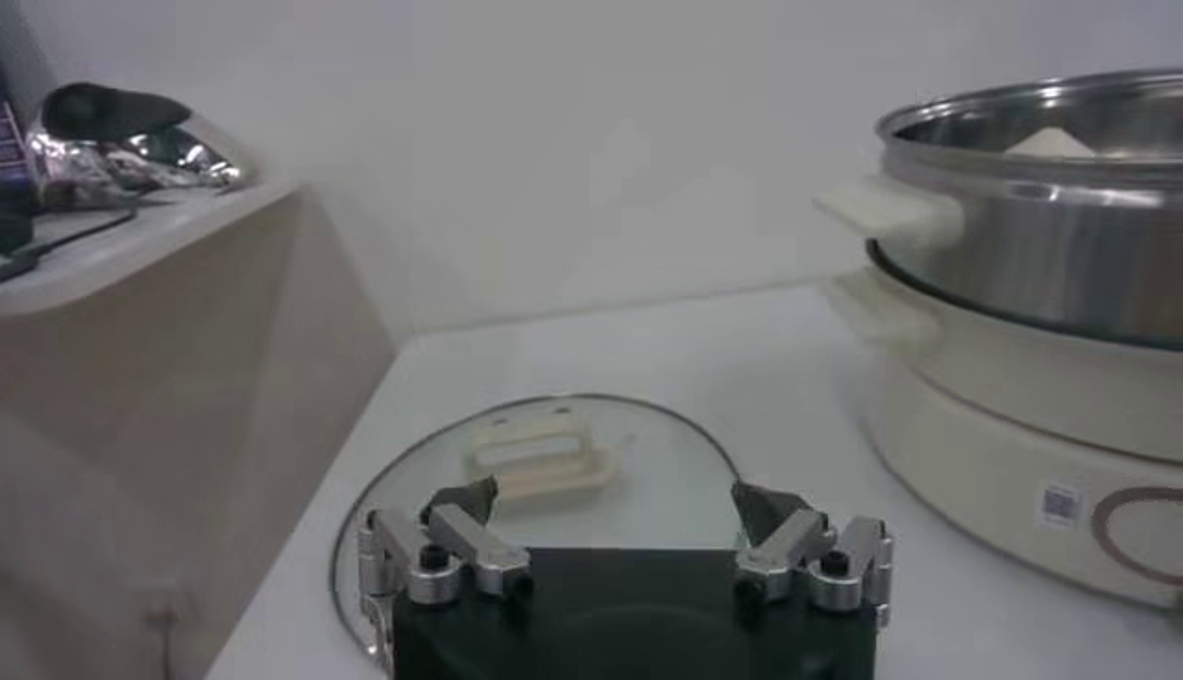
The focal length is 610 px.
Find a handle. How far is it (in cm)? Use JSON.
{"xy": [906, 215], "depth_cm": 28.8}
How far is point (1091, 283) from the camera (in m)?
0.25
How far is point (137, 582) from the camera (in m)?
0.91
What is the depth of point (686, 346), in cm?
61.0
